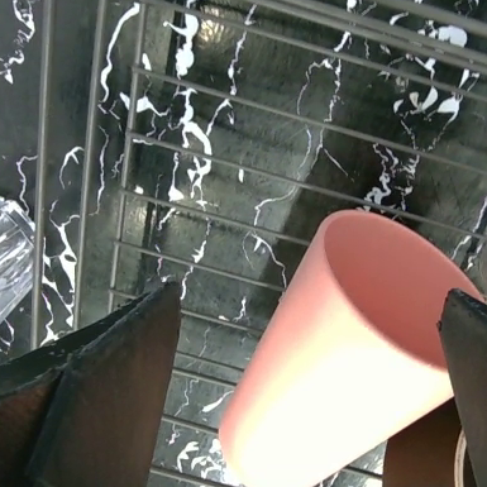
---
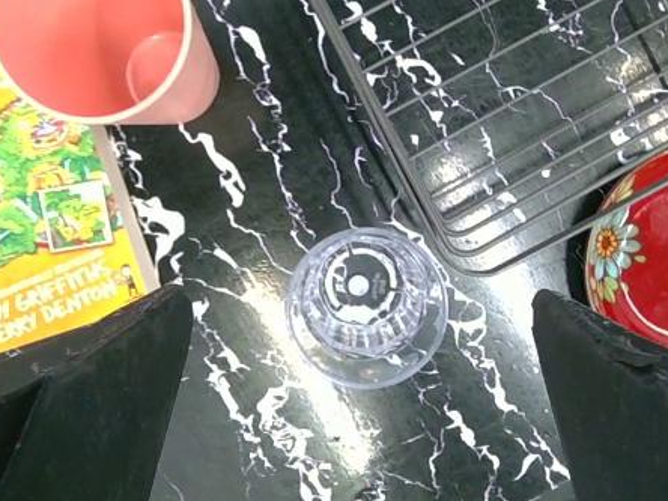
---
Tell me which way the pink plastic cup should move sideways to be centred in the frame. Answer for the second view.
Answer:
right
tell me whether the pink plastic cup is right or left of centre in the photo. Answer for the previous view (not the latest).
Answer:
right
